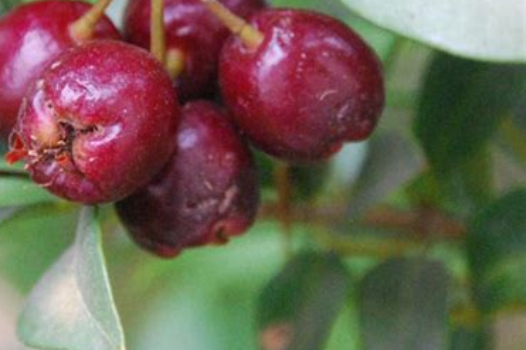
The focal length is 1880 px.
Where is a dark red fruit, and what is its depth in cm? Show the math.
Pixel: (97, 122)
Edge pixels: (33, 179), (162, 67)
Span in pixels = √((162 − 33)² + (179 − 67)²) = 171 px
Physical span ≈ 1.7 cm
Depth = focal length × physical span / span in pixels = 1880 × 1.7 / 171 = 18.7 cm
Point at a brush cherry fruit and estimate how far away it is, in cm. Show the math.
Pixel: (302, 85)
Edge pixels: (220, 57), (380, 111)
Span in pixels = √((380 − 220)² + (111 − 57)²) = 169 px
Physical span ≈ 1.7 cm
Depth = focal length × physical span / span in pixels = 1880 × 1.7 / 169 = 18.9 cm
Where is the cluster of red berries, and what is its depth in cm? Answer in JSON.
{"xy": [143, 112], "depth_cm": 18.3}
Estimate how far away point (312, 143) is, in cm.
19.4
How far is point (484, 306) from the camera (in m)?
0.246
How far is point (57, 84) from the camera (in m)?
0.182
